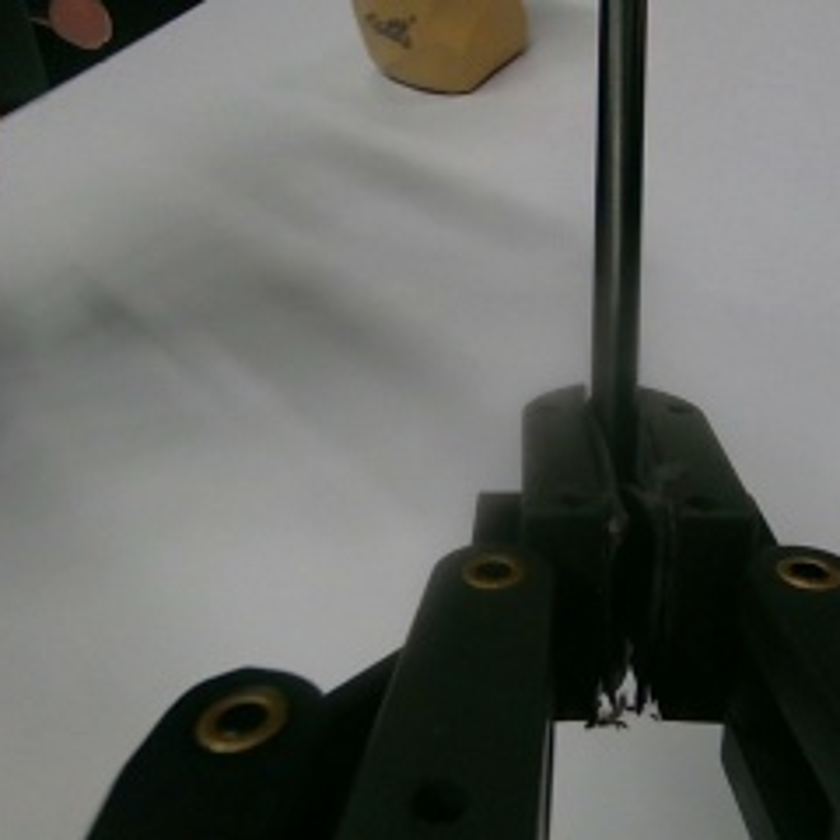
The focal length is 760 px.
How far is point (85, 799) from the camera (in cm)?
19.7
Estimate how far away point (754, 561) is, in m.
0.075
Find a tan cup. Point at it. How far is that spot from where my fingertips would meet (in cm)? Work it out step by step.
Where the fingertips would meet: pixel (590, 463), depth ≈ 11.2 cm
Tan cup: pixel (446, 40), depth ≈ 34.6 cm
Forward = object depth − fingertip depth = 34.6 − 11.2 = 23.4 cm
Right of the fingertips ≈ -4.7 cm
Down from the fingertips ≈ -18.0 cm
Total distance = √(forward² + right² + down²) = √(23.4² + (-4.7)² + (-18.0)²) = 29.9 cm
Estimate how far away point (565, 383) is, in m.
0.247
